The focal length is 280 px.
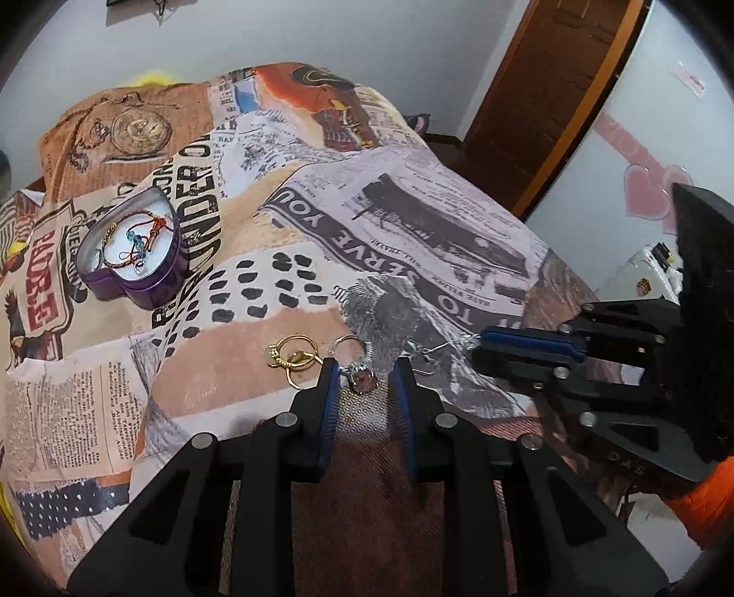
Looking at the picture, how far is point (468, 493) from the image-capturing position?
0.161 feet

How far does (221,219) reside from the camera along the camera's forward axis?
21.4 cm

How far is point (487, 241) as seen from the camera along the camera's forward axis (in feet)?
0.82

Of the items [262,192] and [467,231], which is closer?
[262,192]

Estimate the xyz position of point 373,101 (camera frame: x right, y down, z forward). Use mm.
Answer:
(13, -435, 523)

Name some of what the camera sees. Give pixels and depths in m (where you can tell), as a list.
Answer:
- pillow (114, 132)
- brown door (550, 92): 1.114 m
- reddish stone (363, 379): 0.129 m
- newspaper-print sheet (412, 220): 0.246 m
- purple heart-shaped tin (132, 248): 0.157 m

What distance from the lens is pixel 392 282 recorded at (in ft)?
0.57

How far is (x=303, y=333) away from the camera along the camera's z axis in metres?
0.14

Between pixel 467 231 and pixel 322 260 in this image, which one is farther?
pixel 467 231

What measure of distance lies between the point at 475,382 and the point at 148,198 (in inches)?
11.04

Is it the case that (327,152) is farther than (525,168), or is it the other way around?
(525,168)

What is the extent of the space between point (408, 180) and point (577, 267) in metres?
1.03

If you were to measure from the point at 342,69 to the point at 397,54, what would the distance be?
1.141 feet

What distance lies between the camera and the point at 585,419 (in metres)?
0.08

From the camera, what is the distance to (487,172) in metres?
1.78

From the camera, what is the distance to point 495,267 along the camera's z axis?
0.22m

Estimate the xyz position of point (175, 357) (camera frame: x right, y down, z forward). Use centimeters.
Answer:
(-9.7, 3.1, 11.6)

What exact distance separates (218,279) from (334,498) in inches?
5.02
